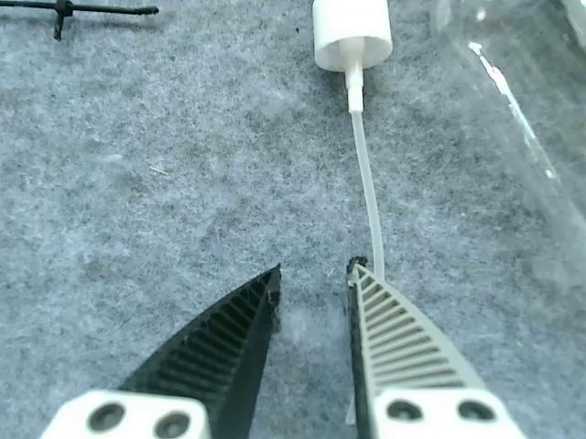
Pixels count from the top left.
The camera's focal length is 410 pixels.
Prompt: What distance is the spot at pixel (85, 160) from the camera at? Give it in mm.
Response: The camera is 143 millimeters from the spot at pixel (85, 160).

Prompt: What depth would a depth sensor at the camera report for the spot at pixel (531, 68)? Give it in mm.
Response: It's 126 millimeters away.

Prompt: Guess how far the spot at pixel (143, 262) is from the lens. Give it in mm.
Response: Estimated at 138 millimeters.

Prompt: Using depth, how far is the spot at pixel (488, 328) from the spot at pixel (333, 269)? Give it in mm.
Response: Close to 49 millimeters.

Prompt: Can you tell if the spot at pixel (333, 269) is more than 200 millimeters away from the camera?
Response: nope

